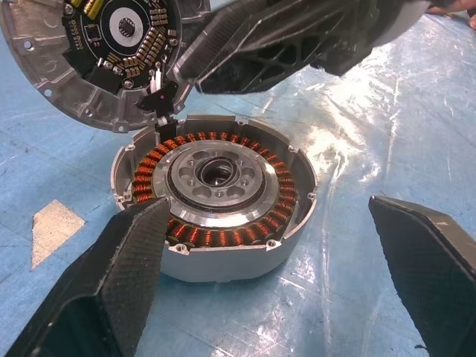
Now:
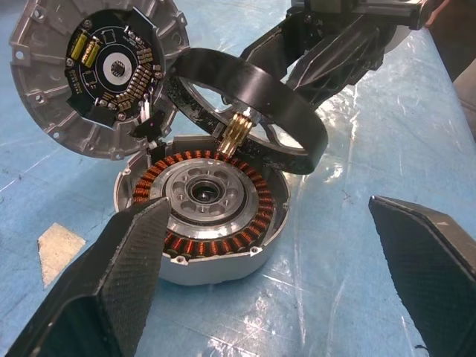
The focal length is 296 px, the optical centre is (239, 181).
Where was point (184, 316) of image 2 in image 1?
[185, 319]
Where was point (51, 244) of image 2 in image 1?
[47, 222]
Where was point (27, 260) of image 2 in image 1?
[18, 237]
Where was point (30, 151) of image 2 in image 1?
[41, 125]
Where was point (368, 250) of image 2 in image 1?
hidden
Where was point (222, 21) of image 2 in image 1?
hidden
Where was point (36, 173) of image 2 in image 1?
[43, 148]
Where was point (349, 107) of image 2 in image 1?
[389, 105]
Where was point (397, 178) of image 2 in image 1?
[445, 183]
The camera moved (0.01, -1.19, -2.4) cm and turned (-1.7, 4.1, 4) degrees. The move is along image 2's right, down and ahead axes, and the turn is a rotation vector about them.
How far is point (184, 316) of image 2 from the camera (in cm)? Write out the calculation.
Match in image 1: (185, 319)
Lens distortion: small
Without the rotation = (185, 319) rotated by (1.7, -4.1, -4) degrees = (173, 315)
Parallax in x = 173 - 184 = -11 px
Pixels from centre = 173 - 239 = -66 px
Depth = (focal length * move right - pixels from centre * move ahead) / parallax = (296 * 0.01 - (-66) * (-2.4)) / (-11) = (2.96 - 158.4) / (-11) = -155.44 / (-11) = 14.1 cm
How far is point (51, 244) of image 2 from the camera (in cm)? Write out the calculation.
Match in image 1: (47, 222)
Lens distortion: small
Without the rotation = (47, 222) rotated by (1.7, -4.1, -4) degrees = (20, 230)
Parallax in x = 20 - 51 = -31 px
Pixels from centre = 20 - 239 = -219 px
Depth = (focal length * move right - pixels from centre * move ahead) / parallax = (296 * 0.01 - (-219) * (-2.4)) / (-31) = (2.96 - 525.6) / (-31) = -522.64 / (-31) = 16.9 cm
